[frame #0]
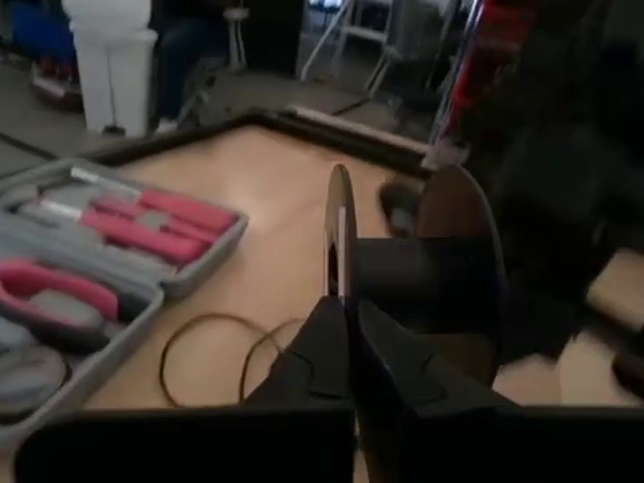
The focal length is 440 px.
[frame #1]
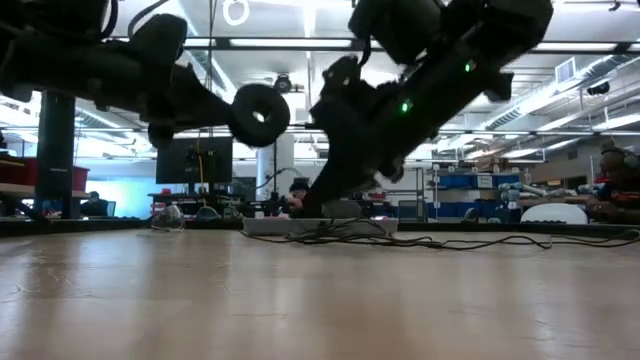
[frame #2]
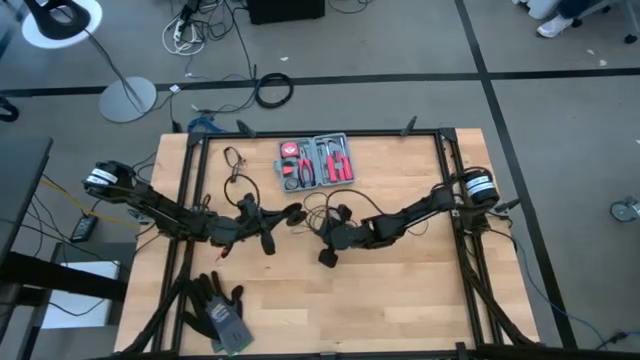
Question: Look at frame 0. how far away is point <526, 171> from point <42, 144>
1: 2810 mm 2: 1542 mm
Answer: 1

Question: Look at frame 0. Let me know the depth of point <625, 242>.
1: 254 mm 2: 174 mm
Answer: 2

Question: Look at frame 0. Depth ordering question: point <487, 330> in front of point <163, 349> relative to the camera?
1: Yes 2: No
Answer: 1

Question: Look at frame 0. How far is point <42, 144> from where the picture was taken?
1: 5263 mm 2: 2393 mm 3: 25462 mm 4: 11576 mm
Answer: 2

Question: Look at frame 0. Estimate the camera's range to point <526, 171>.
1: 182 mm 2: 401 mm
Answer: 1

